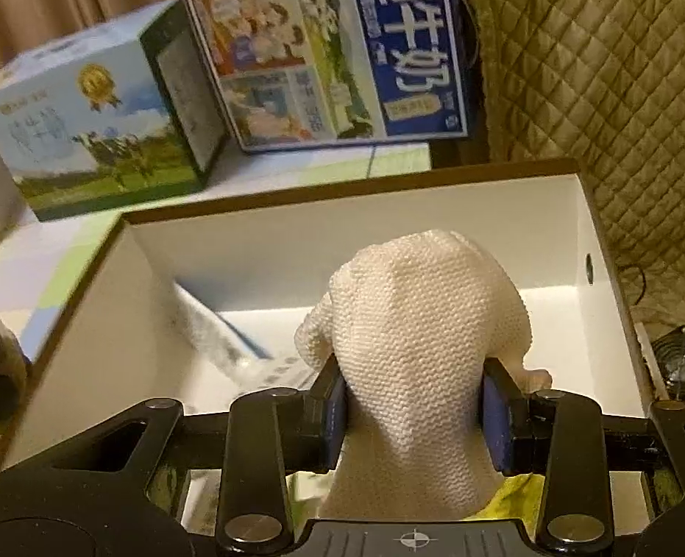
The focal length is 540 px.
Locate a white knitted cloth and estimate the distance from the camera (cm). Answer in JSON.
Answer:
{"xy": [422, 338], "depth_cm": 12.0}

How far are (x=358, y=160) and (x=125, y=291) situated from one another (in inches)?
11.54

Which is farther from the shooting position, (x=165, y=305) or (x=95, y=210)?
(x=95, y=210)

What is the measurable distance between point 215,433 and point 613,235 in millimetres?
694

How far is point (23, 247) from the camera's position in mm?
649

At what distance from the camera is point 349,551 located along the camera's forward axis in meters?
0.06

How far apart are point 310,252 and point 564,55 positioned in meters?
0.36

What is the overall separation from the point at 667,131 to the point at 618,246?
17.6 cm

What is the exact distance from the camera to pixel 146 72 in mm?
512

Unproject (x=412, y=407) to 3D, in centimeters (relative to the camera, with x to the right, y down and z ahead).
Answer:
(1.5, 2.8, 11.8)

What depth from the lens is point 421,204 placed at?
356mm

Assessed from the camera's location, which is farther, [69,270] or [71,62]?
[69,270]

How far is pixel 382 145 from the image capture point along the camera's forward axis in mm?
592

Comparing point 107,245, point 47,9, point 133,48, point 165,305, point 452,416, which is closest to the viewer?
point 452,416

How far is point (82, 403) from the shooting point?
0.34 m

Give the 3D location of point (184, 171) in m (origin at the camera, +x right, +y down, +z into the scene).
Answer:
(-0.181, -0.118, 0.599)

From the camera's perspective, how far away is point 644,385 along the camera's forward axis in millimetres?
206

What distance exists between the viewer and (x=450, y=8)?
457 mm
